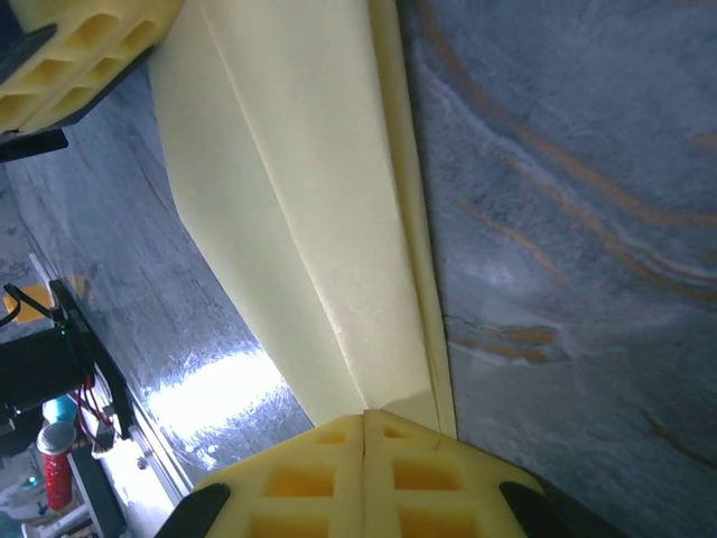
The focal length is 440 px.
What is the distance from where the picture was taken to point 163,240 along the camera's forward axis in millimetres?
166

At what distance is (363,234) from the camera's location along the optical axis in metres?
0.08

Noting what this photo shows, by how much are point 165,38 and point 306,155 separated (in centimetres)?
6.1

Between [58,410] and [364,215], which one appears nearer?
[364,215]

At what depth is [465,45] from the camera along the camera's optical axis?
0.181ft

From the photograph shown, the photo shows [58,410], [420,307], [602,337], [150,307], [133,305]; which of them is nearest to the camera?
[602,337]

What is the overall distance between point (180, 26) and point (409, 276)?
0.08 meters

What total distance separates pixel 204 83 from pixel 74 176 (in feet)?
0.65

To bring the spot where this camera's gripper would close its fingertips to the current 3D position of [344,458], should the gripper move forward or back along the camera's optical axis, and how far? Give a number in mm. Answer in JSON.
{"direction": "back", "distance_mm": 22}

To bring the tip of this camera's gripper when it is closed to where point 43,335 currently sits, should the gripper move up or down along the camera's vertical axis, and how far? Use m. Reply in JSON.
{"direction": "down", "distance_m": 0.023}

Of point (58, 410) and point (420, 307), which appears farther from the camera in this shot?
point (58, 410)

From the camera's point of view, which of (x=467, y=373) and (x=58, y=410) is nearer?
(x=467, y=373)

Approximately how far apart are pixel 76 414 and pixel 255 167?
0.83 m

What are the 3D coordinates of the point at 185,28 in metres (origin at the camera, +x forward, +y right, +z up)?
(0.102, -0.041, 0.057)

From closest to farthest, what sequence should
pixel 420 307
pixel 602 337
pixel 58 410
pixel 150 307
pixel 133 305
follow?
pixel 602 337
pixel 420 307
pixel 150 307
pixel 133 305
pixel 58 410

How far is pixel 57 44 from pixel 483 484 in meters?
0.10

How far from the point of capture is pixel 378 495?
61 millimetres

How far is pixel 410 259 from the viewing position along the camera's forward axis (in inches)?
2.82

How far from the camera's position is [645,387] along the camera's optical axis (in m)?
0.05

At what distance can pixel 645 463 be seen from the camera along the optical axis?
5.3cm

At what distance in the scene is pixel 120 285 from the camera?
24.3cm

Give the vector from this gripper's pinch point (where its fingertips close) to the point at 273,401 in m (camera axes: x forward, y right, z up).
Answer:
(0.038, -0.027, -0.004)

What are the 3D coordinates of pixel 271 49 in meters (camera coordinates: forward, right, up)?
(0.080, -0.016, 0.041)

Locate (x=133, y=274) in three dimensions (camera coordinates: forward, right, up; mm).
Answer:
(214, -111, -2)

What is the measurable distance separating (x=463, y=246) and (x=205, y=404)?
0.520 ft

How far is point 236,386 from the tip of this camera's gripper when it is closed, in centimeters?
7.3

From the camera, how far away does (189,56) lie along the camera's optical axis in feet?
0.34
